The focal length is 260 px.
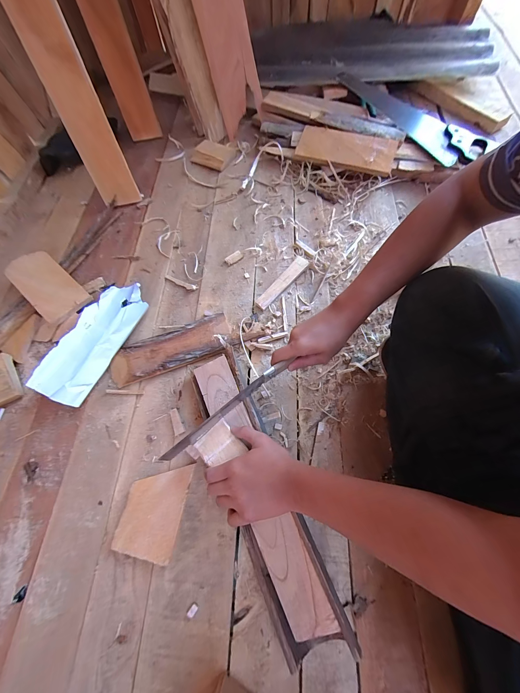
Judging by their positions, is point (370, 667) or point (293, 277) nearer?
point (370, 667)

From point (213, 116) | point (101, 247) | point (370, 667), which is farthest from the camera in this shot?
point (213, 116)

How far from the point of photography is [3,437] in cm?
47.5

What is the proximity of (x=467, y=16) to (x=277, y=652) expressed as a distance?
1632 mm

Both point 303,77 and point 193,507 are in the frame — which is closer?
point 193,507

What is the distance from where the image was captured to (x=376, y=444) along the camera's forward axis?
44.8 cm

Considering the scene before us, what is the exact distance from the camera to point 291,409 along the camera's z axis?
0.47 meters

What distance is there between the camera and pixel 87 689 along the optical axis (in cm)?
34.3

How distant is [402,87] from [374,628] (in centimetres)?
124.7

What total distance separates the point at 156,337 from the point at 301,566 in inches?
17.65

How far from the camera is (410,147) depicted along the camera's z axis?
645 mm

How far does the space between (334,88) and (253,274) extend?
0.64m

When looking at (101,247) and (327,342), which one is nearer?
(327,342)

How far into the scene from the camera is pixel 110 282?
60.6 centimetres

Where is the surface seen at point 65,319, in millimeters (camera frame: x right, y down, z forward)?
(-409, -57, 544)

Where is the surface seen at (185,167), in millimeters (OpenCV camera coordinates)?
(-214, -516, 746)

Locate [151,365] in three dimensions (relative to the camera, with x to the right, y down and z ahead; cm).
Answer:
(-21.0, 3.7, 50.2)

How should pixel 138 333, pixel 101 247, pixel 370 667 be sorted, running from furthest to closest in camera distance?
pixel 101 247 > pixel 138 333 > pixel 370 667

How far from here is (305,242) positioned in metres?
0.62

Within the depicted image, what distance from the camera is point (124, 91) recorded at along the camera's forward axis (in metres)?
0.80

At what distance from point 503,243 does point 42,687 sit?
1.10 metres

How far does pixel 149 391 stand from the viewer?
0.50m

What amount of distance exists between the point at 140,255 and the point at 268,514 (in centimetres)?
61.5
